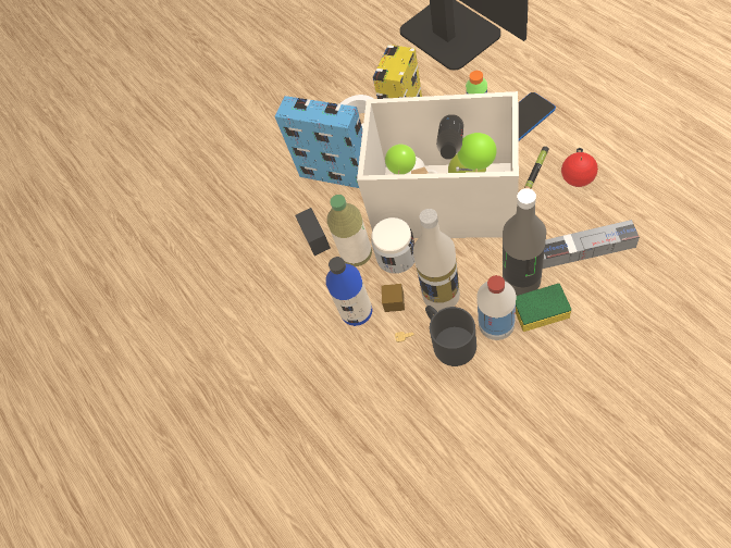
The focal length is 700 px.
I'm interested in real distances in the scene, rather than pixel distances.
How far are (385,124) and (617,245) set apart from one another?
1.731 ft

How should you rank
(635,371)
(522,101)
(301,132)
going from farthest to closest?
(522,101)
(301,132)
(635,371)

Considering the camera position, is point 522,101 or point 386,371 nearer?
point 386,371

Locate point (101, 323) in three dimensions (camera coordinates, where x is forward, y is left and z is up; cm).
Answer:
(155.0, 59.2, -11.1)

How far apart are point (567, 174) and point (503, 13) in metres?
0.386

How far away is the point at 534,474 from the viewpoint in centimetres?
125.2

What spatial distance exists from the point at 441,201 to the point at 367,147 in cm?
18.1

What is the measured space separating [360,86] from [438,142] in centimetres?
47.4

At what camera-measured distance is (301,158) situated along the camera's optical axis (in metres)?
1.569

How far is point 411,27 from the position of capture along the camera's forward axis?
1.800 meters

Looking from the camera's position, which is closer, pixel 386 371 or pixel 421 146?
pixel 386 371

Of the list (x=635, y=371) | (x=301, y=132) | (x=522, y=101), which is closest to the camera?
(x=635, y=371)

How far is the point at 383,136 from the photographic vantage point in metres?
1.519

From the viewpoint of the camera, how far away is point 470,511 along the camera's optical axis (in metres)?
1.240

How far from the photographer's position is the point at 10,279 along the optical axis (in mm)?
1650

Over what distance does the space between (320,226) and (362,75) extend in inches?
19.09

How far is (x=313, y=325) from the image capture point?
1.460 meters

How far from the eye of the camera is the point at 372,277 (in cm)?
149.0

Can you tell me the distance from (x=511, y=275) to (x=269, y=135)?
725 mm

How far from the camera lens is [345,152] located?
4.893 feet

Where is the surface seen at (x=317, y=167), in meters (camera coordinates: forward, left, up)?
(1.585, 0.110, 0.241)

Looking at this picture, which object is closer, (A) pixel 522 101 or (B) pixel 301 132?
(B) pixel 301 132

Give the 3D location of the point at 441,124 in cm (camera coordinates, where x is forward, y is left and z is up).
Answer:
(140.7, -15.1, 29.9)
